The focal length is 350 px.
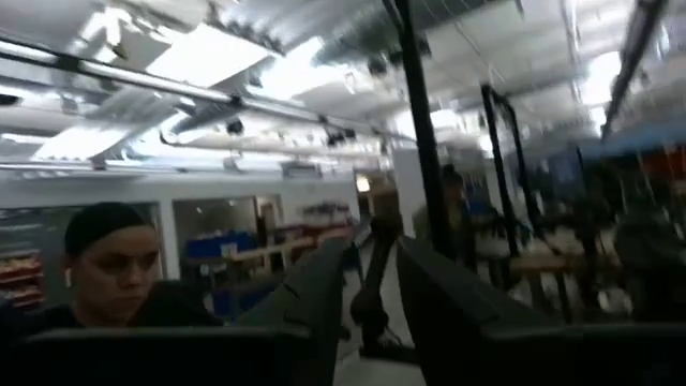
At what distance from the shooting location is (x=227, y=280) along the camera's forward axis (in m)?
3.167

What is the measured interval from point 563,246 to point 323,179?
3.242 m

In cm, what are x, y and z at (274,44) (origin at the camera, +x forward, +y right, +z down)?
(274.0, -52.6, -116.9)

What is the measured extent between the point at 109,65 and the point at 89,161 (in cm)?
196.4

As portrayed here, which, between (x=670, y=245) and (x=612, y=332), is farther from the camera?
(x=670, y=245)

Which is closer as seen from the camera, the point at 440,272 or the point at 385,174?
the point at 440,272

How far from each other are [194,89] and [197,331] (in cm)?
328.1

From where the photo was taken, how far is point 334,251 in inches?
3.62

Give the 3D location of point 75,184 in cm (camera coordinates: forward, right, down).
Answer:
(391.8, -302.3, -8.8)

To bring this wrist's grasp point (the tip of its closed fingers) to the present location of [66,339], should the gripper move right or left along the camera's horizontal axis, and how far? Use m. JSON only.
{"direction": "left", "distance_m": 0.037}

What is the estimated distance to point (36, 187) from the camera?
3755mm

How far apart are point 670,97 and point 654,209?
446.8 centimetres

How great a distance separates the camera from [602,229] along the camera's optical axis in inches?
62.79

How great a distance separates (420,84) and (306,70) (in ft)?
8.627

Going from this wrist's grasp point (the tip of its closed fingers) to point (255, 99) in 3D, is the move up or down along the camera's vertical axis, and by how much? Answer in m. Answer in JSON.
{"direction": "up", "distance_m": 0.952}

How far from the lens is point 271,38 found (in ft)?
8.706

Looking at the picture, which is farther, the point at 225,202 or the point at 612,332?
the point at 225,202

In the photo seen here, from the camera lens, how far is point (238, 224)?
4385 mm

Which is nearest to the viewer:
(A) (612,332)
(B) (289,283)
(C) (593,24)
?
(A) (612,332)

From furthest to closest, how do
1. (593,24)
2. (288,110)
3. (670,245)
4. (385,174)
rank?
(385,174) → (288,110) → (593,24) → (670,245)

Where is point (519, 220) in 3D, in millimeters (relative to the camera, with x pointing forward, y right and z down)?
(2036, 1043, 162)

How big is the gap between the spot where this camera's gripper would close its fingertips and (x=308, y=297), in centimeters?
4.6

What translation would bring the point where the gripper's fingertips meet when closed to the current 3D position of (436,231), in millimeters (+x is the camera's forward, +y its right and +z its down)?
(648, 196, 65)

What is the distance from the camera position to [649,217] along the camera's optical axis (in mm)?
543

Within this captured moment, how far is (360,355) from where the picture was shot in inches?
35.77

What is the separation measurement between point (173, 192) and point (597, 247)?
4.182 m

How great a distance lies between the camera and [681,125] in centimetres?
368.5
